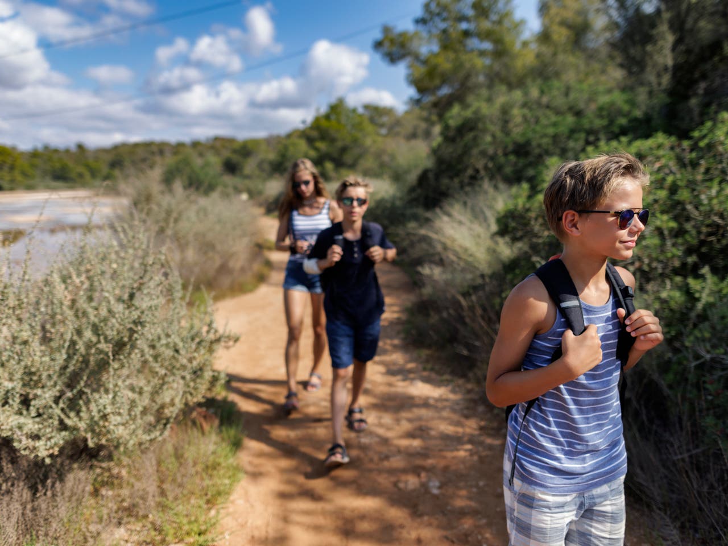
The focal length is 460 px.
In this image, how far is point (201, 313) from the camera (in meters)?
3.54

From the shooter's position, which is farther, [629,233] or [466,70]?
[466,70]

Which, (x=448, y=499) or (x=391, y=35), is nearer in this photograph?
(x=448, y=499)

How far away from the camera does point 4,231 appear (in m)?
4.31

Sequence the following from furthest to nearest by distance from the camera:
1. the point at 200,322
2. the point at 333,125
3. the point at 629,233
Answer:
the point at 333,125 → the point at 200,322 → the point at 629,233

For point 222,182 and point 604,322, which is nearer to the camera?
point 604,322

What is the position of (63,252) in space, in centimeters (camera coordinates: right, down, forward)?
(-199, -13, 298)

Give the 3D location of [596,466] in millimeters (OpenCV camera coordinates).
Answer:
(747, 622, 1502)

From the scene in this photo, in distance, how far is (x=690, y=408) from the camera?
2.68m

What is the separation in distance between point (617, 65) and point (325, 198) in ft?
28.3

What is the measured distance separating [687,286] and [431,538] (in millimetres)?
2264

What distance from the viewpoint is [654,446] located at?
2.75 metres

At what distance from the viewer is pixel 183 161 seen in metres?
17.3

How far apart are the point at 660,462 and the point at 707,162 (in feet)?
6.84

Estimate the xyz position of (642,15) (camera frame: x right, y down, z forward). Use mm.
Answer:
(4932, -4578, 8302)

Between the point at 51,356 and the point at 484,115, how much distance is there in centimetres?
903

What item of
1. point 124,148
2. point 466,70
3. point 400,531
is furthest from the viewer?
point 124,148

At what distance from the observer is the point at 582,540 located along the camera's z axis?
1568mm

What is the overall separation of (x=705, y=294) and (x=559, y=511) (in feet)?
6.54

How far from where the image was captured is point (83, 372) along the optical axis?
2581 millimetres

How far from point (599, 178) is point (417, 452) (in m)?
2.58

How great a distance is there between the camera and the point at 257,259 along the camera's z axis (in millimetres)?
9615

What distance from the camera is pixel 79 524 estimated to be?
2.25m
